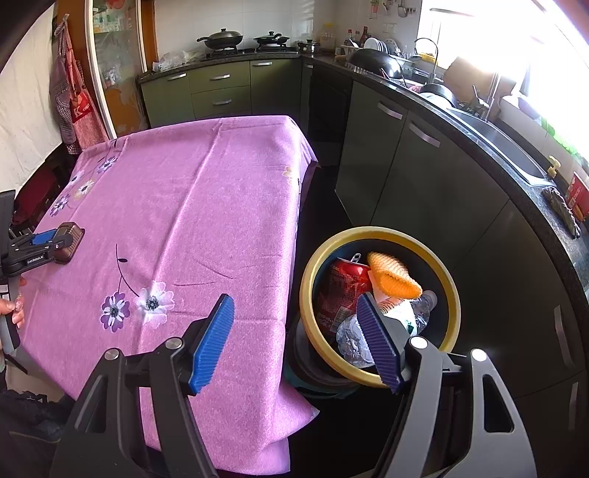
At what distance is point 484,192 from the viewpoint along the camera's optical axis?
1.169ft

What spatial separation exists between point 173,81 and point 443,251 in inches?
76.82

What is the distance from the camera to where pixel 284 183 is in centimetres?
32.4

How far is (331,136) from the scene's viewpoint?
1164 millimetres

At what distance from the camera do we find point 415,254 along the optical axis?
32.7 cm

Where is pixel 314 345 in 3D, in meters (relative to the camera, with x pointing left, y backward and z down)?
(-0.025, -0.232, 0.114)

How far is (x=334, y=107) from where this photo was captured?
40.95 inches

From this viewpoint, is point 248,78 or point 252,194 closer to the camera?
point 252,194

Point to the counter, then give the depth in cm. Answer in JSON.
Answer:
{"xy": [402, 91], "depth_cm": 56.2}

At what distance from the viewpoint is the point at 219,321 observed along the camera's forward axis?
9.5 cm

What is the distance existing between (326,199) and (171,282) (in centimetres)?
116.7

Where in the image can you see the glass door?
(117, 62)

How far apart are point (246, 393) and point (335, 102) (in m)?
1.240

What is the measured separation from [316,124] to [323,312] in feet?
4.513

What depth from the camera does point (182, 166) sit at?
0.357 m

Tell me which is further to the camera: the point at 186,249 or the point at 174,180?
the point at 174,180

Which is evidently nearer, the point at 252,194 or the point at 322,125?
the point at 252,194

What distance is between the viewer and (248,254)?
24.6 centimetres

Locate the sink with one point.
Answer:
(496, 139)

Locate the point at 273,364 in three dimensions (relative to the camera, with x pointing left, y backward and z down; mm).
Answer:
(16, -177, 106)
